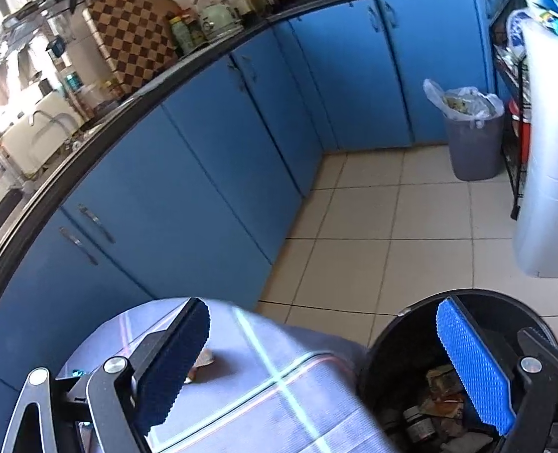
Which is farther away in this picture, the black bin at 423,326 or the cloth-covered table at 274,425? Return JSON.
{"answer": "black bin"}

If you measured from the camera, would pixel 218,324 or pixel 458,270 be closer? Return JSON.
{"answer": "pixel 218,324"}

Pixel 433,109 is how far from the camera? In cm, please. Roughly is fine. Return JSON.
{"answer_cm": 112}

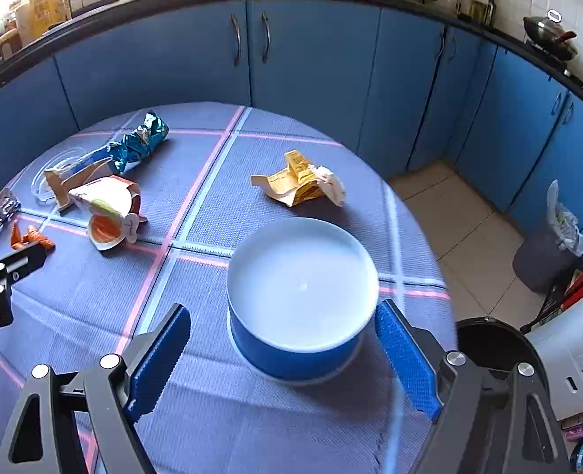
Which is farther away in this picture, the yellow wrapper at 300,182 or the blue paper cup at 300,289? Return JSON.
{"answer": "yellow wrapper"}

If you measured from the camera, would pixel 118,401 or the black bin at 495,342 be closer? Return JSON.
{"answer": "pixel 118,401"}

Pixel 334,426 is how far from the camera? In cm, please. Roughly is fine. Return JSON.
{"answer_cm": 12}

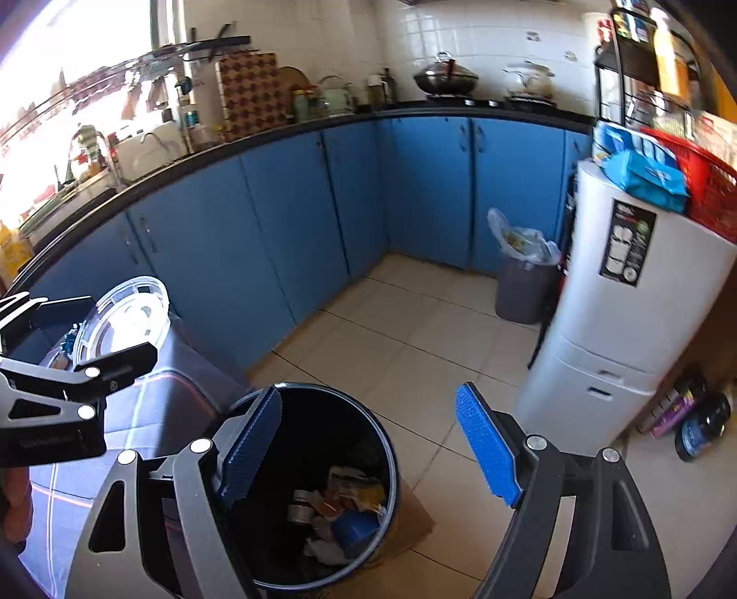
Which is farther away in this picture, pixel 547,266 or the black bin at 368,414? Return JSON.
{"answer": "pixel 547,266"}

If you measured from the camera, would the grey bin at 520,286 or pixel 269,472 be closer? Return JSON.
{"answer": "pixel 269,472"}

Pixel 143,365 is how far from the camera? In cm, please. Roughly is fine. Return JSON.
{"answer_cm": 11}

